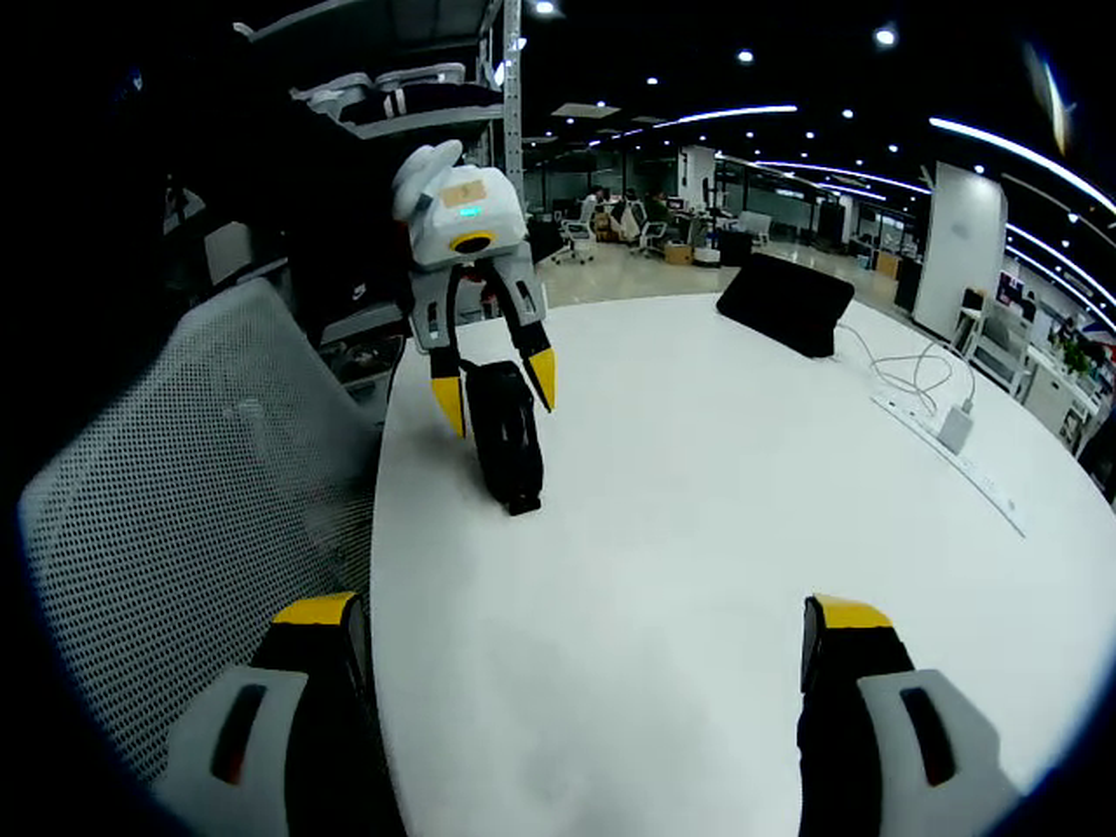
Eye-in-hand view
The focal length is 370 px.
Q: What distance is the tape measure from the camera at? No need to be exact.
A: 247 millimetres.
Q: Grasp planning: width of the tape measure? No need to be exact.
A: 43 millimetres.
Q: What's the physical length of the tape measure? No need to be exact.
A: 108 millimetres.
